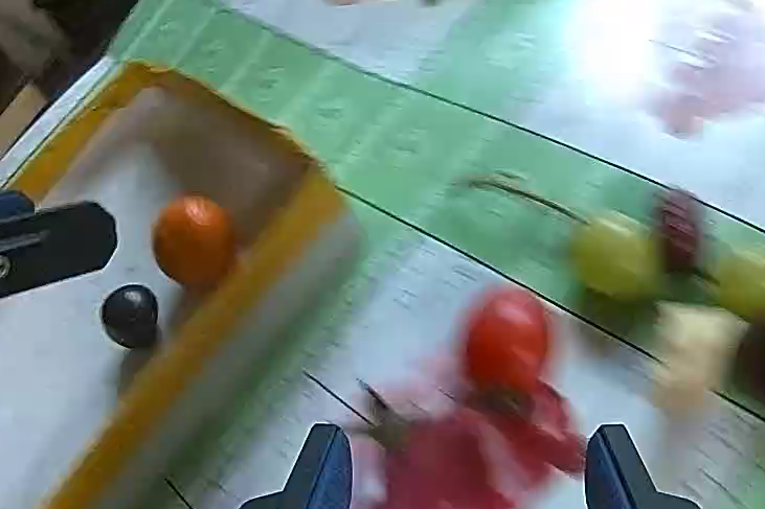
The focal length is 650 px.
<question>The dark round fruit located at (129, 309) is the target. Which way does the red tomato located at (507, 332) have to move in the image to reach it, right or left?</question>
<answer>left</answer>
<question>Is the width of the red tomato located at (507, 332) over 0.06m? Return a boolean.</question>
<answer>false</answer>
